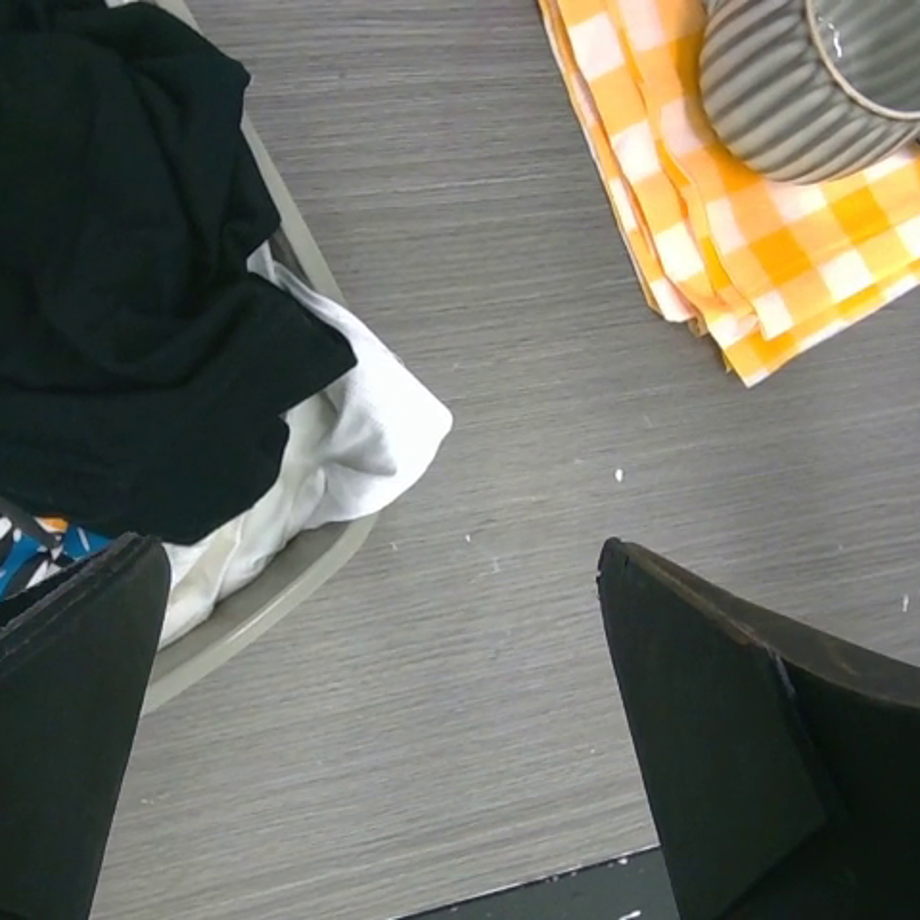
I need the grey basket @ (263, 595) at the crumpled black t-shirt @ (33, 267). Do I move it left or right in the picture?

left

Is advancing the gripper 25 cm too little to take its fingertips up to the crumpled black t-shirt @ (33, 267)? (Y/N)

N

relative to the grey basket @ (263, 595), is the crumpled black t-shirt @ (33, 267) down or up in the photo

up

